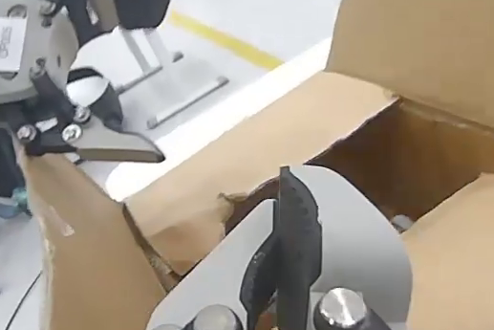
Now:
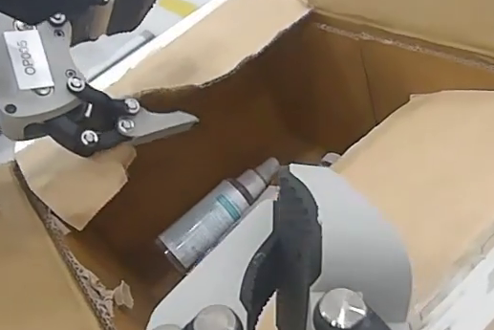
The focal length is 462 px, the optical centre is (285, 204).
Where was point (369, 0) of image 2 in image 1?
[445, 86]
